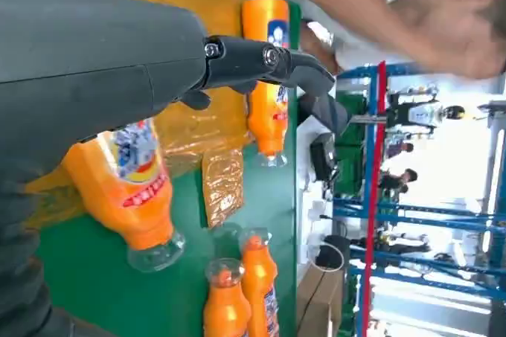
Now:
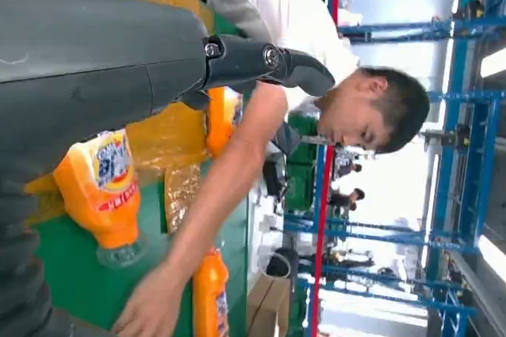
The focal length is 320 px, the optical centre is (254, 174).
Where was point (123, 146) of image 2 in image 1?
[148, 128]
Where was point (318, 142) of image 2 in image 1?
[367, 121]
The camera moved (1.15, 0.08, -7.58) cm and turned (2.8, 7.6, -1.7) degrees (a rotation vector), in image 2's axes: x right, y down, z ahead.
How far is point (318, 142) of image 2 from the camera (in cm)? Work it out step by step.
Same point in image 1: (367, 121)
Lens distortion: small
With the camera's turn undone = (367, 121) rotated by (-2.8, -7.6, 1.7) degrees = (322, 141)
Shift in x = 322 - 318 = 4 px, too small to triangulate
Estimated depth: about 234.8 cm
